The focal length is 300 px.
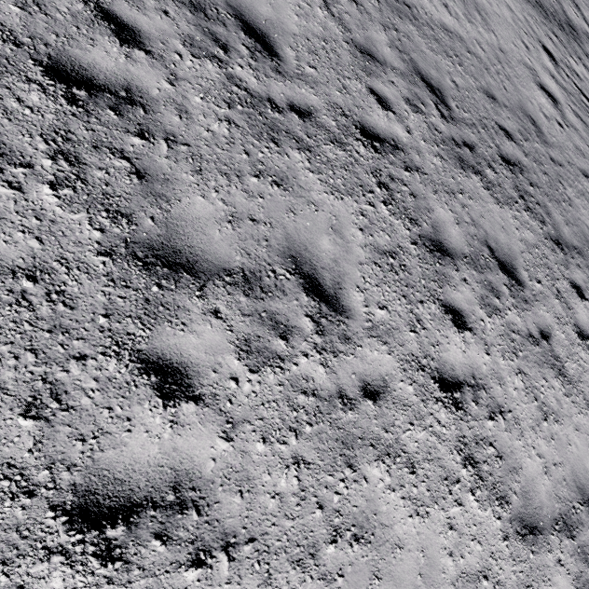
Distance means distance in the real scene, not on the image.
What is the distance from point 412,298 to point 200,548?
3.71 meters

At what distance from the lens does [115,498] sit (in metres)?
2.35

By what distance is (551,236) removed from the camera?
6.68 m

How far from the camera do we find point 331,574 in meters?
2.89

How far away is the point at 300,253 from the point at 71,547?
329 centimetres

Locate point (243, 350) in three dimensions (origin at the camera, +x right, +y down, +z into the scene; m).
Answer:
(-0.53, 0.59, 3.10)

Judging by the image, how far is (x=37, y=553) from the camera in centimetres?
210

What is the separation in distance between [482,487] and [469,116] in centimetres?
739

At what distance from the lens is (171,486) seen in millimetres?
2525

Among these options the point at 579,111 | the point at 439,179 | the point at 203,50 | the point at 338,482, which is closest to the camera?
the point at 338,482

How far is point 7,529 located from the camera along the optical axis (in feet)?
6.79

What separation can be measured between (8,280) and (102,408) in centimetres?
130

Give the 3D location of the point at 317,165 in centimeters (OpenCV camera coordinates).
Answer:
(33, -186, 429)

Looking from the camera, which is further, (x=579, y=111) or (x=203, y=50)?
(x=579, y=111)

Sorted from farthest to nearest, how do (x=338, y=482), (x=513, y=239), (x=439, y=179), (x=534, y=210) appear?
(x=534, y=210)
(x=513, y=239)
(x=439, y=179)
(x=338, y=482)

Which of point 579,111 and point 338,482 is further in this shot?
point 579,111

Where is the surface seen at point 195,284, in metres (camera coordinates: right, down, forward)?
(-1.02, -0.10, 3.07)

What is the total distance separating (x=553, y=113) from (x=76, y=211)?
42.6ft

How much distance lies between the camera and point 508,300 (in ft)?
17.4

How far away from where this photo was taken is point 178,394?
2.73 m

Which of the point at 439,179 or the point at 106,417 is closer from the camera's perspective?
the point at 106,417

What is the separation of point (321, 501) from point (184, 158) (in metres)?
3.99

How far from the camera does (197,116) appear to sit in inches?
144
